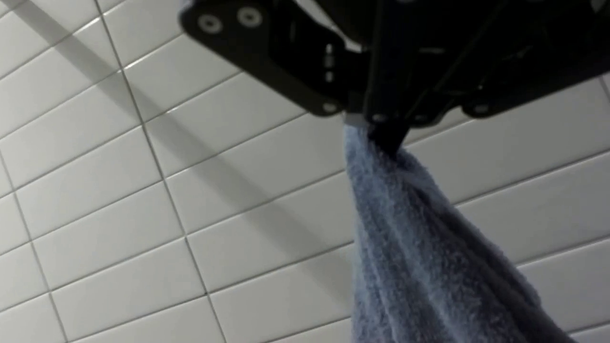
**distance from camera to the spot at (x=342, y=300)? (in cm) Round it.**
40 cm

